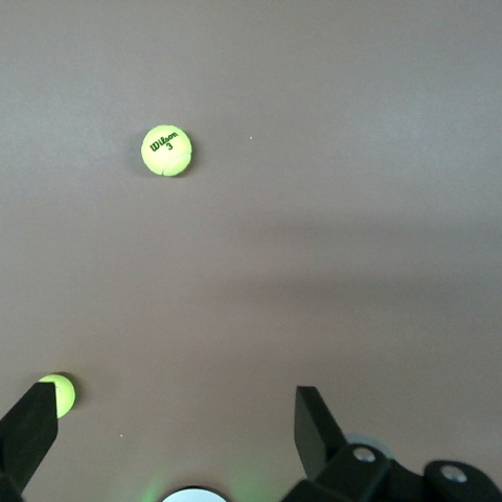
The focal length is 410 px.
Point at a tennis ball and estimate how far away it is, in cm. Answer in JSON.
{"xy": [167, 146], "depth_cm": 53.4}
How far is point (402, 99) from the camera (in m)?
0.58
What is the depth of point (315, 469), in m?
0.13
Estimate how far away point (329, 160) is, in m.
0.60
